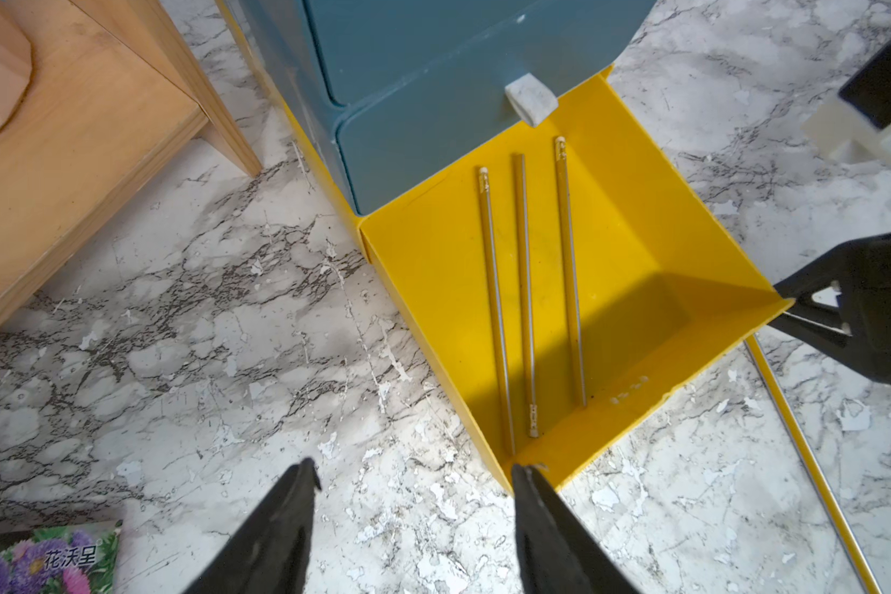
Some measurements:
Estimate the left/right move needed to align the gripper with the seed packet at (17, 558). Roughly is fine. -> Roughly 218 mm to the left.
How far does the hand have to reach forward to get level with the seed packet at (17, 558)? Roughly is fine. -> Approximately 51 mm.
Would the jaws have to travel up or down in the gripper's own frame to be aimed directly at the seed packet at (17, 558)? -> Move the gripper down.
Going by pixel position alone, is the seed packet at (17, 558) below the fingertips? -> Yes.
